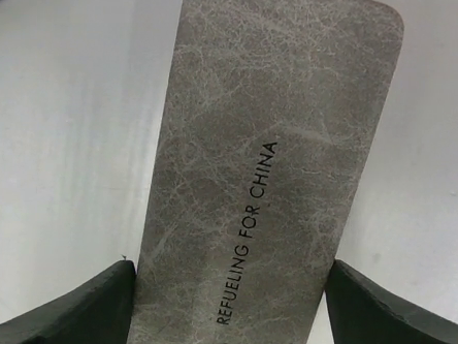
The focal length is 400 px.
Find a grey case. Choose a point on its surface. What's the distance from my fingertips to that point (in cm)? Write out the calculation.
Where the fingertips would meet: at (230, 268), depth ≈ 14.9 cm
Grey case: at (284, 63), depth ≈ 12.0 cm
Forward = object depth − fingertip depth = 12.0 − 14.9 = -2.9 cm
Right of the fingertips ≈ 1.6 cm
Down from the fingertips ≈ -6.4 cm
Straight-line distance = √(forward² + right² + down²) = √((-2.9)² + 1.6² + (-6.4)²) = 7.2 cm
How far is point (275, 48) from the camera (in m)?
0.119
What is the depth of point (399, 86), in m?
0.148
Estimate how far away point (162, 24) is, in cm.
15.1
